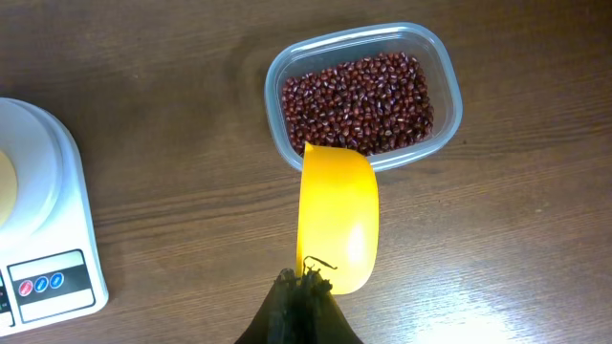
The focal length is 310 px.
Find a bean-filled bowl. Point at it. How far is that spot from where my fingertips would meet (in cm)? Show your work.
Where the fingertips would meet: at (302, 285), depth ≈ 9.5 cm
Bean-filled bowl: at (361, 95), depth ≈ 29.0 cm
Ahead = object depth - fingertip depth = 29.0 - 9.5 = 19.5 cm
Right of the fingertips ≈ 5.5 cm
Down from the fingertips ≈ -10.6 cm
Straight-line distance = √(ahead² + right² + down²) = √(19.5² + 5.5² + (-10.6)²) = 22.9 cm
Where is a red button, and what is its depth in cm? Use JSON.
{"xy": [26, 287], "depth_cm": 28.4}
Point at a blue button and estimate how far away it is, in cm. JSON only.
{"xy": [55, 283], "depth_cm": 28.6}
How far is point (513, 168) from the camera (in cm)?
33.2
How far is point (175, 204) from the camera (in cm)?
31.6
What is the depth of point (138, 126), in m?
0.324
